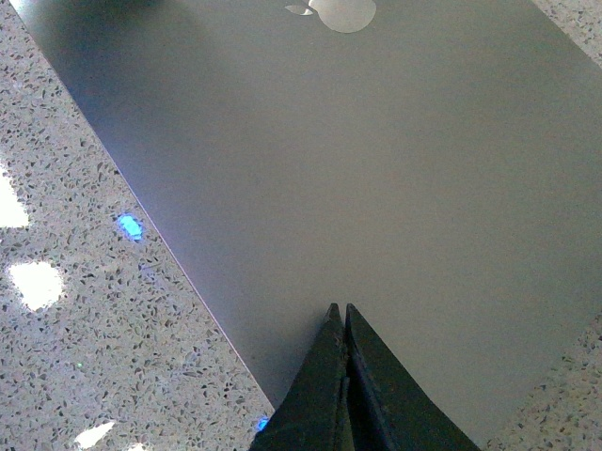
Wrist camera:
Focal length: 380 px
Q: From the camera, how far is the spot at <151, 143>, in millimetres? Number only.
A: 123
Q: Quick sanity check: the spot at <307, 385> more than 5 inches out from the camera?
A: No.
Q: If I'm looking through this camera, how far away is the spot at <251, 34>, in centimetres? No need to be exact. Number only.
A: 13
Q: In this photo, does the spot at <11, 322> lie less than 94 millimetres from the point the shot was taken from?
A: No.
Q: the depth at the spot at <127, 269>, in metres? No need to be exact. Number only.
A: 0.17
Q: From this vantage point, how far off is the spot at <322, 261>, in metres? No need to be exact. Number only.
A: 0.11
